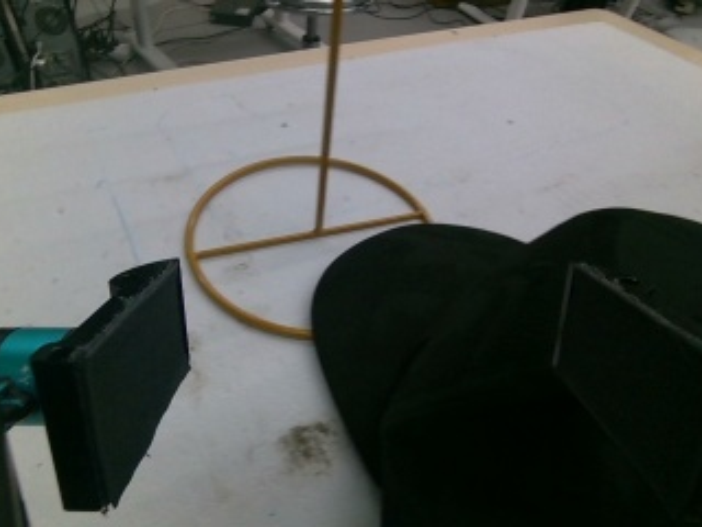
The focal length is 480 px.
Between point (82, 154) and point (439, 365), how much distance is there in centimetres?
29.8

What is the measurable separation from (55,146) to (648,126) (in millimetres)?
538

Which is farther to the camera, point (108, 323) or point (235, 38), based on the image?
point (235, 38)

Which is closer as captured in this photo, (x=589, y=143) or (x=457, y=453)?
(x=457, y=453)

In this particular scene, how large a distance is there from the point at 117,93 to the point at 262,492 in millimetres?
358

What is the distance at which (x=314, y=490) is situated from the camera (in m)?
0.197

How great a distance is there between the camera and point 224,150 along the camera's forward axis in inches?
13.95

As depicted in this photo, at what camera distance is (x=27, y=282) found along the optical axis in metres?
0.248

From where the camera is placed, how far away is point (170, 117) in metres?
0.378

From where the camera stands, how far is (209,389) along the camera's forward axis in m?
0.221

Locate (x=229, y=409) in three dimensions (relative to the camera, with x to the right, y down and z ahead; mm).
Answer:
(-56, 67, 216)

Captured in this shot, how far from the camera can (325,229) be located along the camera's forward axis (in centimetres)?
30.3

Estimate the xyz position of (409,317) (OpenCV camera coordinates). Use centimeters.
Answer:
(3.0, 2.8, 25.2)

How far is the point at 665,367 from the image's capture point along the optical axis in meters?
0.072

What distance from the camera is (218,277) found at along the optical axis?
0.267 m

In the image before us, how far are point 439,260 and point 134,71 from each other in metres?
1.630

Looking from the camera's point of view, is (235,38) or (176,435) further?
(235,38)

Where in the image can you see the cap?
[518, 330]
